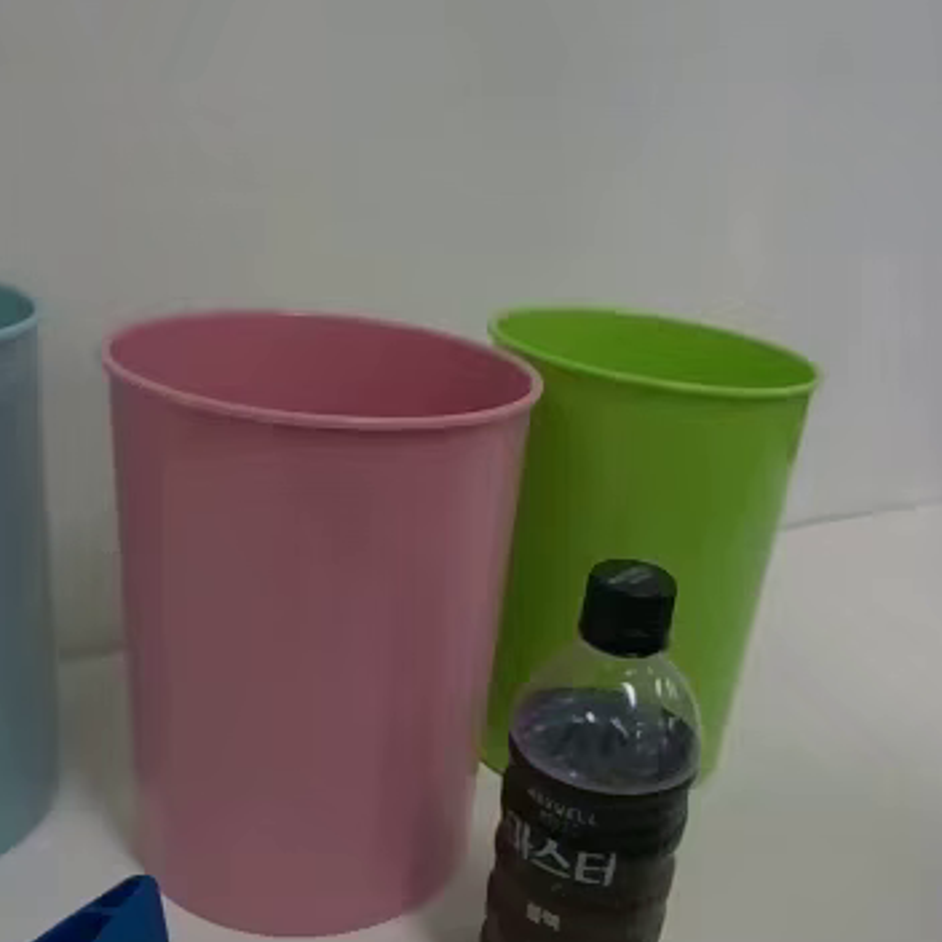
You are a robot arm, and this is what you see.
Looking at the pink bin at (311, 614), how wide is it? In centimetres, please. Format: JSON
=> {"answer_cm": 14.2}
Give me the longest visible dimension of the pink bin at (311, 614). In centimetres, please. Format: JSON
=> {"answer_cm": 26.8}
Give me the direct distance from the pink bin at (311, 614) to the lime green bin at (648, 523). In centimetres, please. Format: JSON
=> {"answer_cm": 17.0}
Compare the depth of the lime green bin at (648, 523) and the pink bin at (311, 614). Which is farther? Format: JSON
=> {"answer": "lime green bin"}
